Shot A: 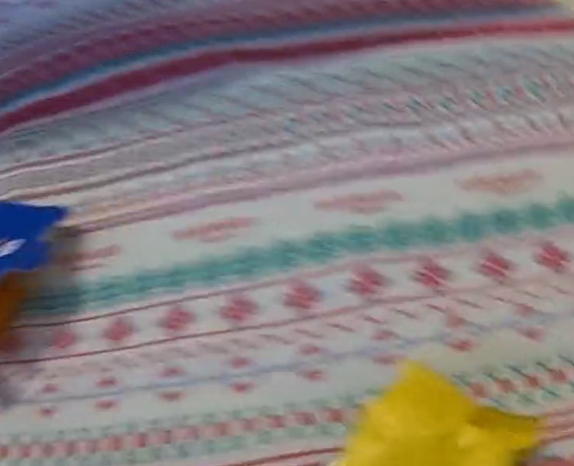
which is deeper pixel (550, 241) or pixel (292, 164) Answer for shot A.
pixel (292, 164)
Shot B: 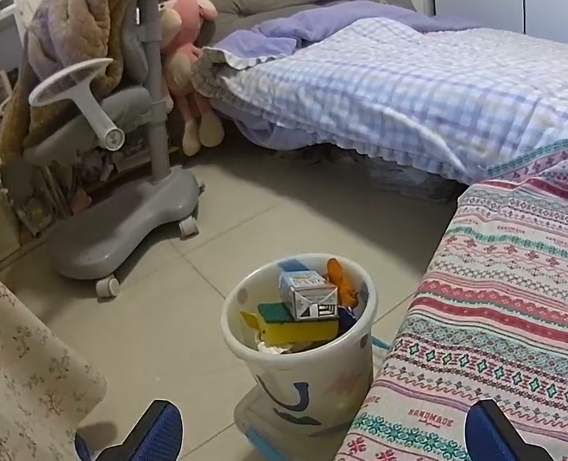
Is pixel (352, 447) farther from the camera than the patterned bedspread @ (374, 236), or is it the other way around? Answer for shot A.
patterned bedspread @ (374, 236)
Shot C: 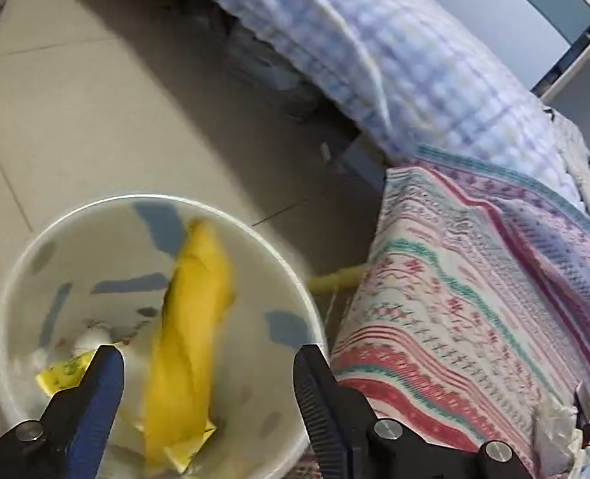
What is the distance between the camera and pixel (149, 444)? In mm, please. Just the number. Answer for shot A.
226
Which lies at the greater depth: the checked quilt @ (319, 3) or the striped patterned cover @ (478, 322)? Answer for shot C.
checked quilt
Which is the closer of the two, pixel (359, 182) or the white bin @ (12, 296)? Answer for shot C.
white bin @ (12, 296)
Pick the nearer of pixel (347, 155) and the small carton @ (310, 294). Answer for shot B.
small carton @ (310, 294)
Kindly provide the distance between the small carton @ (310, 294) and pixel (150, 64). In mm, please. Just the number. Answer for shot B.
1173
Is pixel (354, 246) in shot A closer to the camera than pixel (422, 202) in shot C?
yes
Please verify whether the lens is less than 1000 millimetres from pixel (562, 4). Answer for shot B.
no
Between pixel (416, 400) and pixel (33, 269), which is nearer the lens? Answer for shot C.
pixel (33, 269)
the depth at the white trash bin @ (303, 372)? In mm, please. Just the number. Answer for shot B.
407
